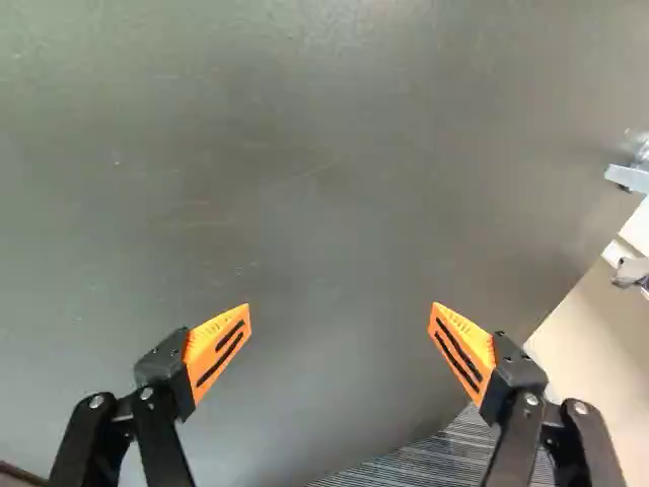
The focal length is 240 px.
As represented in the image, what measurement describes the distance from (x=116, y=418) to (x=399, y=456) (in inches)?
41.59

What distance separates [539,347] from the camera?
1081 millimetres

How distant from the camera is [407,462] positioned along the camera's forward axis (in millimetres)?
846

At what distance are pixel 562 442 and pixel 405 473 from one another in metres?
1.004

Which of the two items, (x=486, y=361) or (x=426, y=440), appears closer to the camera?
(x=486, y=361)

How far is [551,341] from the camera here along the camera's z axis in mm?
1039

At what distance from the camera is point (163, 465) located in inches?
3.05

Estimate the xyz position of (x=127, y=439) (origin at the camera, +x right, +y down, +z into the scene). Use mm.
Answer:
(-91, 82, 102)

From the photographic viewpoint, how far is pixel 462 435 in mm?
915

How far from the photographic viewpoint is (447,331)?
15.5 cm

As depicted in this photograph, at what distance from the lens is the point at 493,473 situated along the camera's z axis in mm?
76

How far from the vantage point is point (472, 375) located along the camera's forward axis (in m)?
0.128

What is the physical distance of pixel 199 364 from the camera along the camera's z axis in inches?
4.93

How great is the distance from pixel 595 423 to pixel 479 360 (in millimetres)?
45

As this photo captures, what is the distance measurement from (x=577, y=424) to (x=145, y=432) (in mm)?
165

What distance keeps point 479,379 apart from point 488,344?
0.021 m

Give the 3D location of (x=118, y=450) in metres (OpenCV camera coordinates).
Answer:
(-0.092, 0.085, 0.099)

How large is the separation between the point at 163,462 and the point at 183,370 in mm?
40

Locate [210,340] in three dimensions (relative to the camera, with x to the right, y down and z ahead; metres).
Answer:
(-0.069, 0.049, 0.136)
